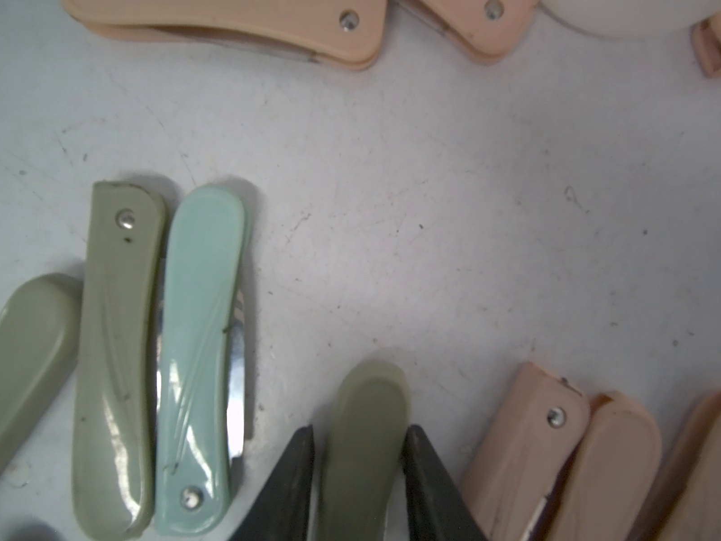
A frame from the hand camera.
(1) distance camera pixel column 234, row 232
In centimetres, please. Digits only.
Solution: 9.0
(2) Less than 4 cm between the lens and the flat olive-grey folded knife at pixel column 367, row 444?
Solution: No
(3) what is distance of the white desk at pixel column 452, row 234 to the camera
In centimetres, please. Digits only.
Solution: 9.7
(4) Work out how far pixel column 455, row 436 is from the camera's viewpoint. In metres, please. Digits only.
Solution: 0.094
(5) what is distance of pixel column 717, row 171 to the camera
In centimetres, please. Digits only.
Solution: 9.8
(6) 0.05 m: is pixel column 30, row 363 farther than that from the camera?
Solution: Yes
